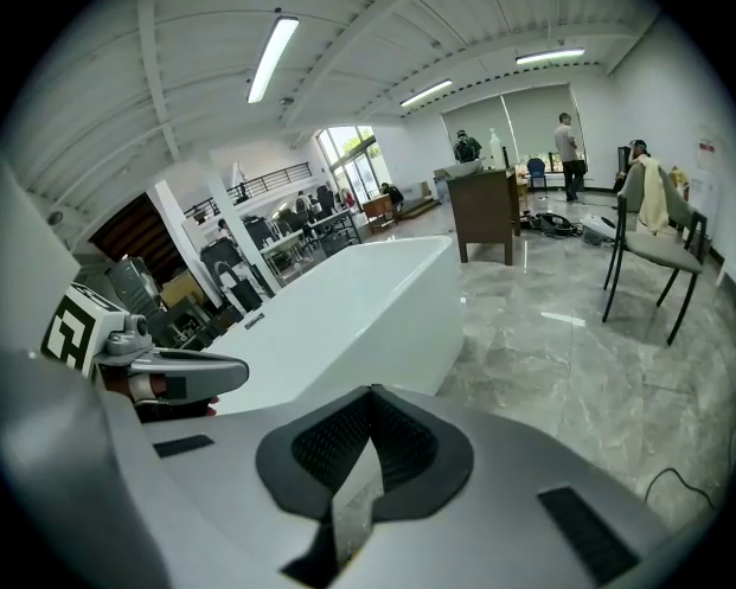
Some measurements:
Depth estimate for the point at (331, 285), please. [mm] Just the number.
1028
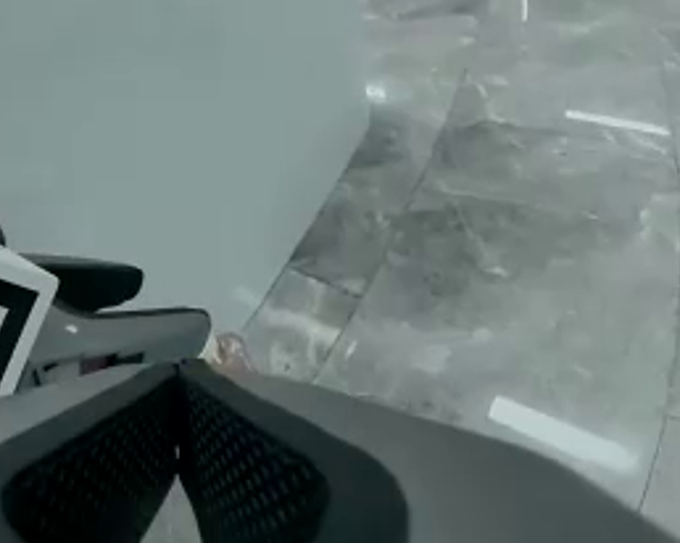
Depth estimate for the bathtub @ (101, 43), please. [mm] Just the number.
227
